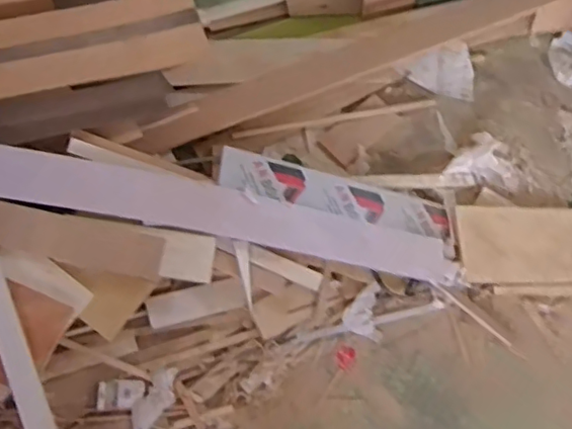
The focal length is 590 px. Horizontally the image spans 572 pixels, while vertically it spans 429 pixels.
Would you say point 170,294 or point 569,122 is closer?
point 170,294

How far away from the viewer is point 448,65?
1.79m

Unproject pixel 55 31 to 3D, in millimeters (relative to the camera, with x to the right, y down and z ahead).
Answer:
(-568, -450, 1438)

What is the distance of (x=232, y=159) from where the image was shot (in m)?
1.43

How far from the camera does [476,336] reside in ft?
4.95

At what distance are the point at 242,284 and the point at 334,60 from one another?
685 millimetres

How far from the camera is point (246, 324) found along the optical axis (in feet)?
4.70

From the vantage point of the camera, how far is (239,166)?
56.29 inches

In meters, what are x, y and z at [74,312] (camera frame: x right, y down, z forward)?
(-0.444, 0.205, 1.228)

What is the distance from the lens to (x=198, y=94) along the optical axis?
4.960 ft

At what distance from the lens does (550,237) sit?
1657 millimetres

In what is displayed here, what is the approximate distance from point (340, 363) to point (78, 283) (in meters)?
0.65

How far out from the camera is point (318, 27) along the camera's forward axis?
178.7 centimetres

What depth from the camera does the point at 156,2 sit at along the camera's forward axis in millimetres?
1440

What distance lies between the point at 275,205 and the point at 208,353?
1.277 ft

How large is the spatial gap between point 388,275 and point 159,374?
613 millimetres

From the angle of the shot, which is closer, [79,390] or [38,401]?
[38,401]

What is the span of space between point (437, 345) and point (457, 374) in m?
0.08

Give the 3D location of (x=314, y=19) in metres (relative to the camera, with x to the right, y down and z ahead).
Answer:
(0.086, -0.593, 1.800)

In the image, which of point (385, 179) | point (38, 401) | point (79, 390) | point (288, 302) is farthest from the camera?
point (385, 179)

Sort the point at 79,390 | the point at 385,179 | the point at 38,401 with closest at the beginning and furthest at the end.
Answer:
the point at 38,401
the point at 79,390
the point at 385,179

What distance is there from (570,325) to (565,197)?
37.3cm
